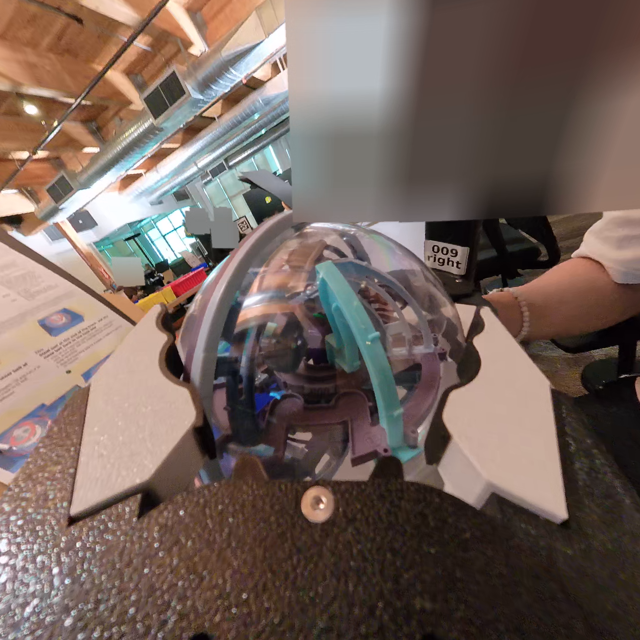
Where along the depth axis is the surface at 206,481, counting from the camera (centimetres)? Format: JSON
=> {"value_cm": 10.1}
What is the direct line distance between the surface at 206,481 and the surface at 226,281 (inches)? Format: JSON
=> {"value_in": 3.1}
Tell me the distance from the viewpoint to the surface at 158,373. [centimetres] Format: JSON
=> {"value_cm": 8.3}
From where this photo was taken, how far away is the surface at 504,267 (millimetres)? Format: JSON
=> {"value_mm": 1040}
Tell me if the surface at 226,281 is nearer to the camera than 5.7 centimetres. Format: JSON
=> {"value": false}
